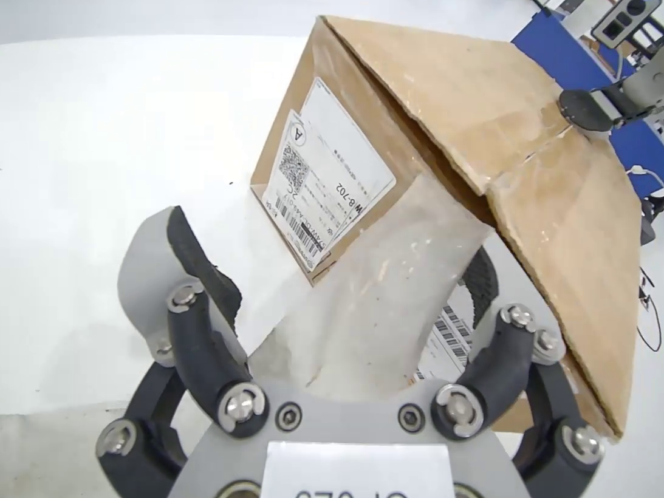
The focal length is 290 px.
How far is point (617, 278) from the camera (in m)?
0.167
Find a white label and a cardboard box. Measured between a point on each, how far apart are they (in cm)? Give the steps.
White label: at (314, 486), depth ~ 4.6 cm
Cardboard box: at (401, 102), depth ~ 13.4 cm
Difference in the image plane ~ 10.2 cm
Depth difference = 13.4 - 4.6 = 8.8 cm
Straight-line distance = sqrt(difference in the image plane**2 + depth difference**2) = sqrt(10.2**2 + 8.8**2) = 13.5 cm
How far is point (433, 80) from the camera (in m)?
0.164
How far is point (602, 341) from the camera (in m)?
0.130
